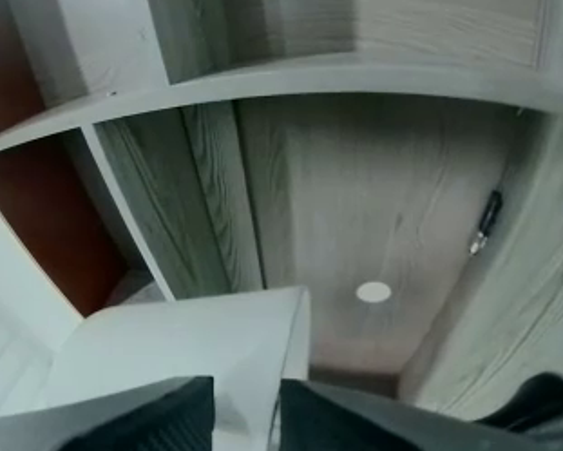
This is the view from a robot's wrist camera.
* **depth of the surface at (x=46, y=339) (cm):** 110.0
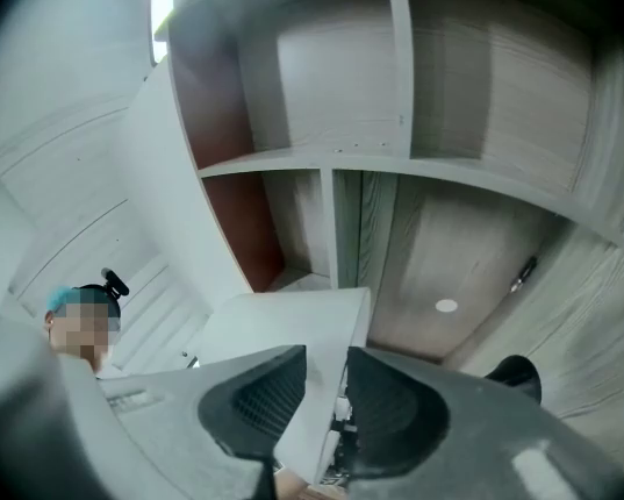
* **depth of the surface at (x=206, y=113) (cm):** 21.0
